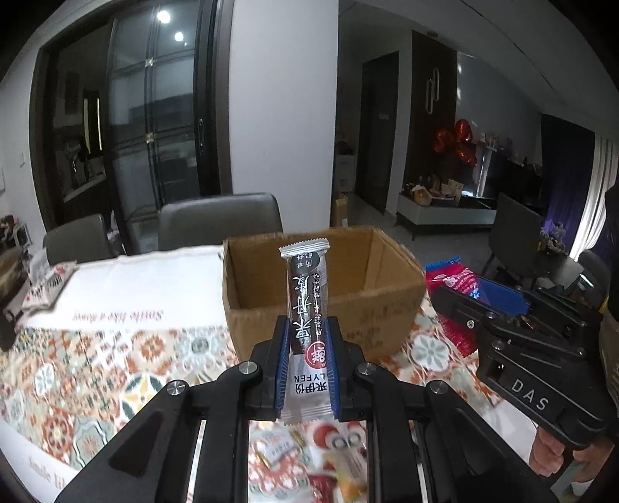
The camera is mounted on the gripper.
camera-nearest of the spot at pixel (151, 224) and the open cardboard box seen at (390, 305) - the open cardboard box seen at (390, 305)
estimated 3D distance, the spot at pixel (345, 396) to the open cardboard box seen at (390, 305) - 0.20 m
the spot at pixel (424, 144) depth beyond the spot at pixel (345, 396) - 2.01 m
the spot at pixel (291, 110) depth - 1.09 m
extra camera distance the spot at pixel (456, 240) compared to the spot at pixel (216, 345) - 1.99 m
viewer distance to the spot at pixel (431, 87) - 1.67 m
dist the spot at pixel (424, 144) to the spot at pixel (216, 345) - 2.63 m
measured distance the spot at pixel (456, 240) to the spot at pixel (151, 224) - 2.94 m
